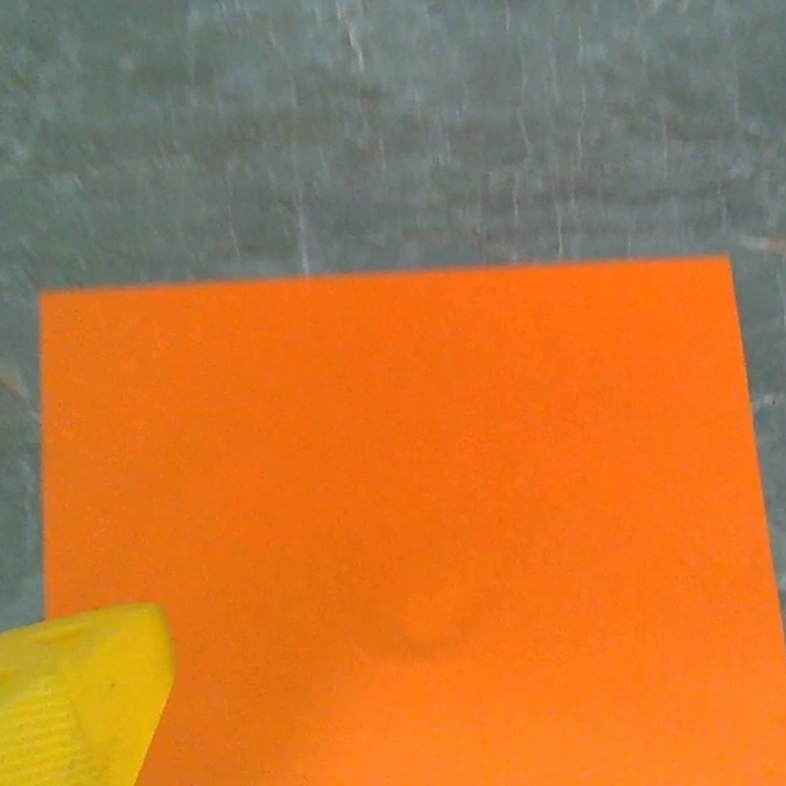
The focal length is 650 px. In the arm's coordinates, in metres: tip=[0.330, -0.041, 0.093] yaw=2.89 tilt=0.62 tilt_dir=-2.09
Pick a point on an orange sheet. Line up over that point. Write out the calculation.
Orange sheet: pixel (439, 516)
Going straight down, the gripper lands at: (427, 568)
Gap right in the picture ≈ 0.004 m
Gap up in the picture ≈ 0.013 m
Picture right, in the arm's axes = (cos(yaw), sin(yaw)) = (cos(2.89), sin(2.89)) = (-0.969, 0.249)
Picture up, in the arm's axes = (-sin(yaw), cos(yaw)) = (-0.249, -0.969)
Move = gap right · picture right + gap up · picture up = 0.004 · (-0.969, 0.249) + 0.013 · (-0.249, -0.969) = (-0.007, -0.012) m
Target = tip + move = (0.330, -0.041) + (-0.007, -0.012) = (0.323, -0.053) m
Length of the move = √((-0.007)² + (-0.012)²) = 0.014 m
Already lined up (within 0.02 m)? 0.014 < 0.02, so yes
